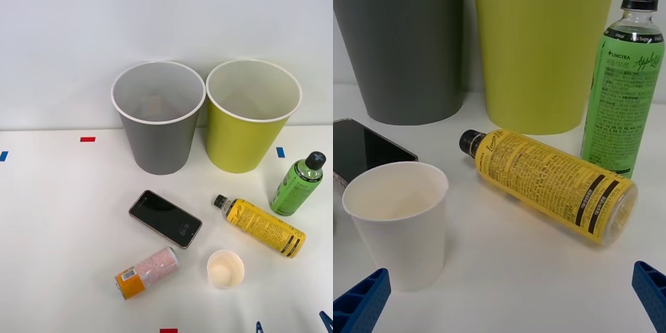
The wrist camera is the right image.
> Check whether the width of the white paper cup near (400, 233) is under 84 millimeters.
yes
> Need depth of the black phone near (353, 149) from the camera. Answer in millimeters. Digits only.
377
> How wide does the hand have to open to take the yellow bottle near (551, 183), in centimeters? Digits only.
6.3
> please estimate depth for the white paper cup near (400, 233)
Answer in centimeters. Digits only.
21.5
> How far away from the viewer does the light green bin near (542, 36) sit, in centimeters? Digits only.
40.7
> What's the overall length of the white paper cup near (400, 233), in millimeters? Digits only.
98
